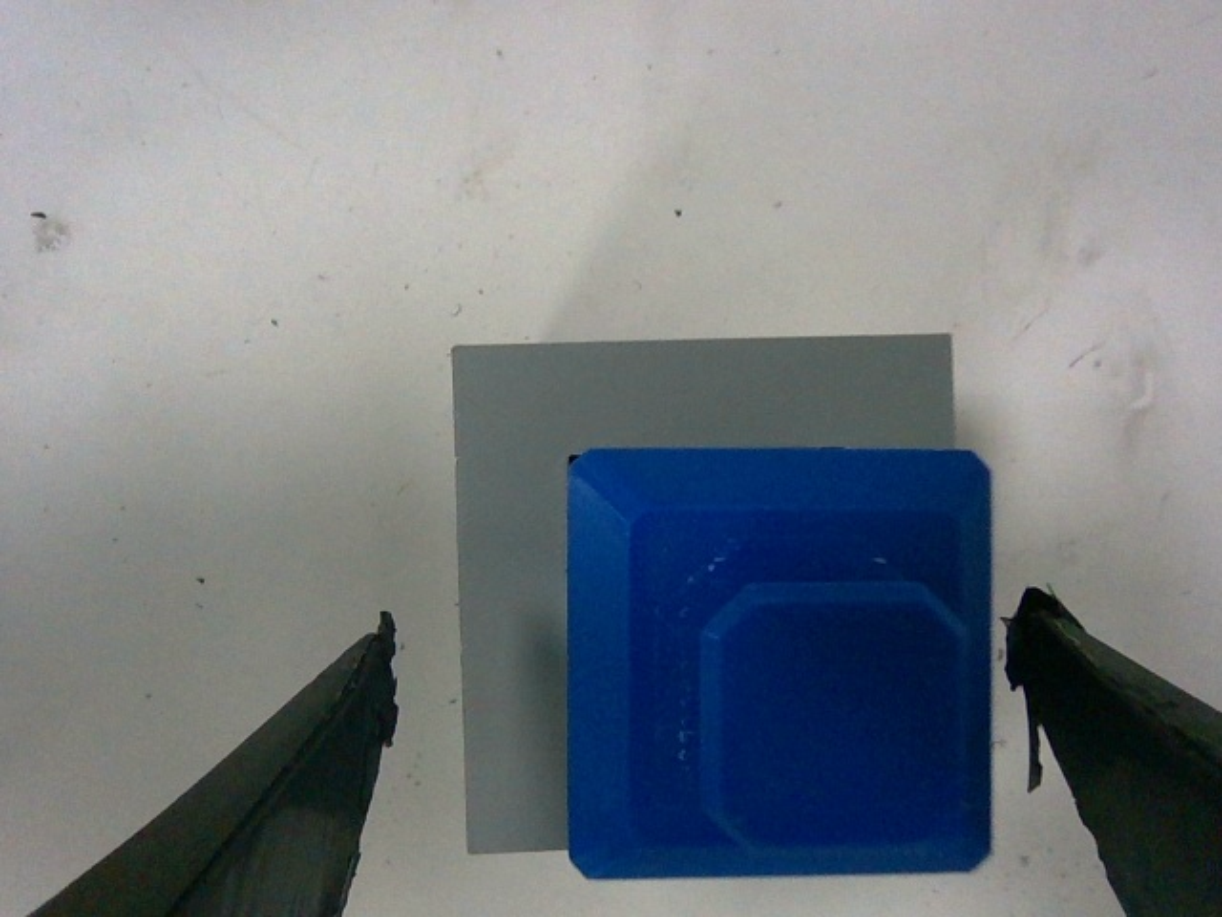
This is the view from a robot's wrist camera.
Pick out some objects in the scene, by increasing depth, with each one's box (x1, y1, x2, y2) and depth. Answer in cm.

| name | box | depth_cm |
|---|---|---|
| blue plastic box | [569, 449, 991, 879] | 7.1 |
| gray square plate | [453, 334, 955, 852] | 13.6 |

